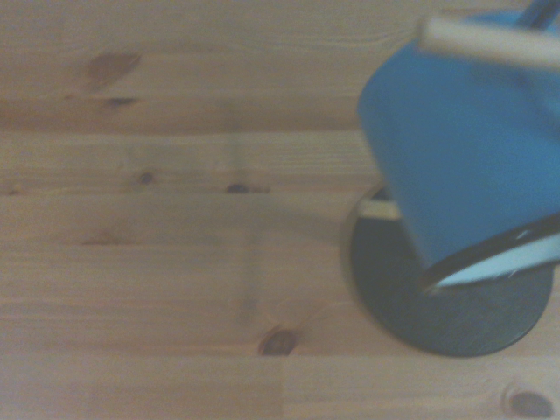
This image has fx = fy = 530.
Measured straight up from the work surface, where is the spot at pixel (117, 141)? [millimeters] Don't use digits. Zero millimetres
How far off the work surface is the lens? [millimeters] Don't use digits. Four hundred twenty-six millimetres
